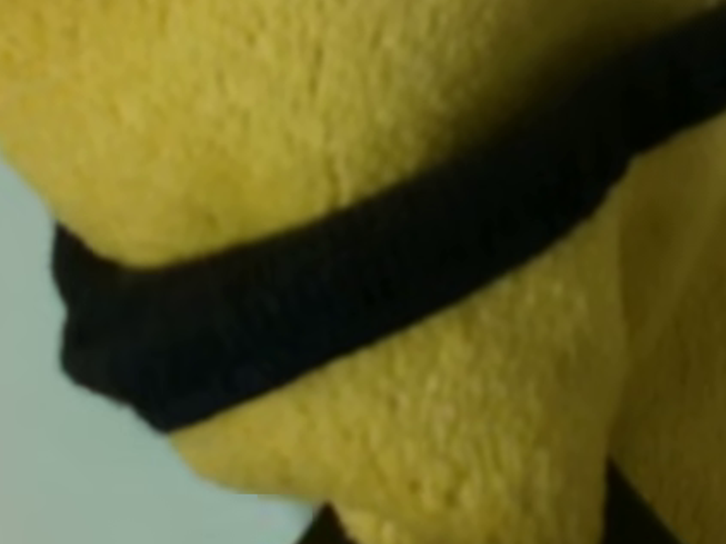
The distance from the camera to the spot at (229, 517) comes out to twenty-two centimetres.
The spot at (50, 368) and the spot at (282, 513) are six centimetres apart.
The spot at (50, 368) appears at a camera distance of twenty-three centimetres.
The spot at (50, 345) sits twenty-three centimetres from the camera.
